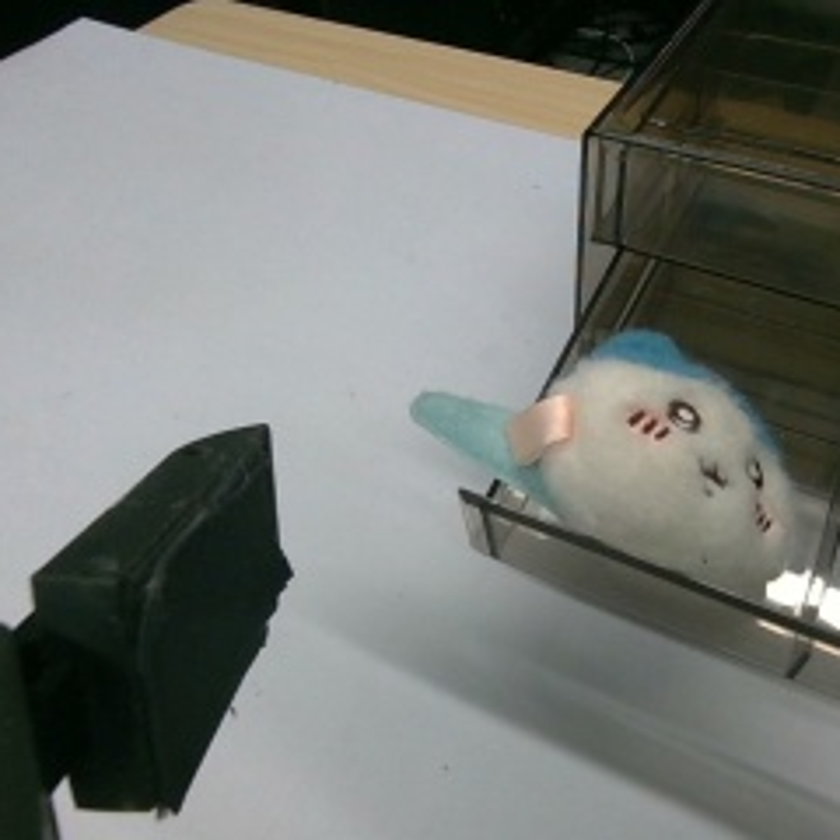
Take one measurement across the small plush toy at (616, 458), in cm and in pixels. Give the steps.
Actual size ≈ 4.6 cm
Edge pixels: (569, 527), (684, 359)
Size in the image = √((684 - 569)² + (527 - 359)²) = 204 px
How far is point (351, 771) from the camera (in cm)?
18.9
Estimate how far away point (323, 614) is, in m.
0.22
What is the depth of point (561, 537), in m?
0.16
